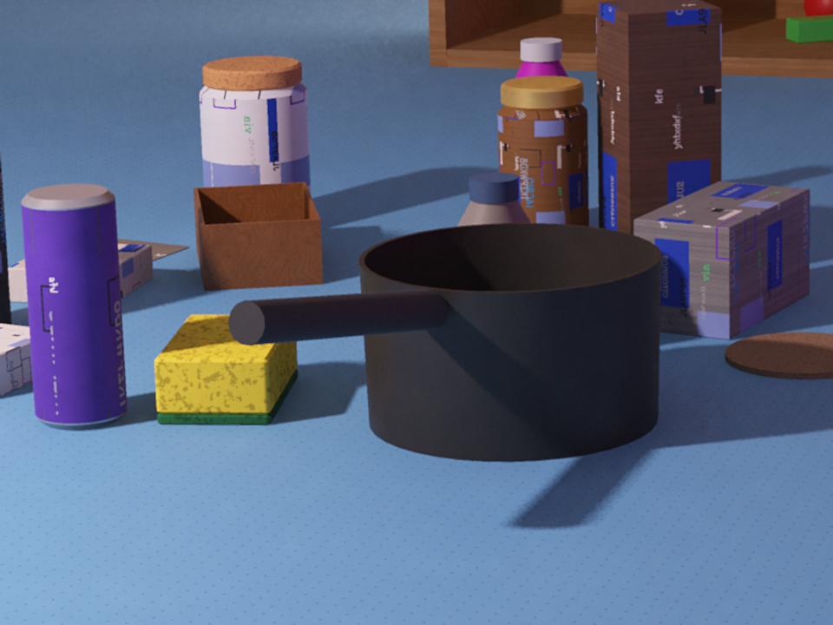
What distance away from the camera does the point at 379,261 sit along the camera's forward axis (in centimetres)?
158.1

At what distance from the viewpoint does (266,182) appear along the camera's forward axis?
6.623 ft

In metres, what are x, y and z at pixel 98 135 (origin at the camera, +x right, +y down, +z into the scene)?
(-0.284, -0.158, 2.456)

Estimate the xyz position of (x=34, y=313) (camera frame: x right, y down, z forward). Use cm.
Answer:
(-21.7, 0.1, 156.1)

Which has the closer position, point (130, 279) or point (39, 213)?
point (39, 213)

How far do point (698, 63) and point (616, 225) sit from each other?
0.125m

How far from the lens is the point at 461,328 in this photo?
58.02 inches

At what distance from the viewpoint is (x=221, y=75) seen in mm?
2007

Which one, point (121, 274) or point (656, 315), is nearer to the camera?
point (656, 315)

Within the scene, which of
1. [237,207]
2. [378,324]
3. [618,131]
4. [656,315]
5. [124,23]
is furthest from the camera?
[124,23]

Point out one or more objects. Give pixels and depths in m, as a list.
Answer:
- can (75, 305): 1.549 m
- box (730, 256): 1.707 m

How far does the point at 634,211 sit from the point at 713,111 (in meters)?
0.085

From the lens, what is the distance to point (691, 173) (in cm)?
184.8

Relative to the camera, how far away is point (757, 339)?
5.588ft

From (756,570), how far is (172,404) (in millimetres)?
404

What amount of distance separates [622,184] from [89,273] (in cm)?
44.8

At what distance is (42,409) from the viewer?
1.573 m

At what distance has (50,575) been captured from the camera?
133.4 cm
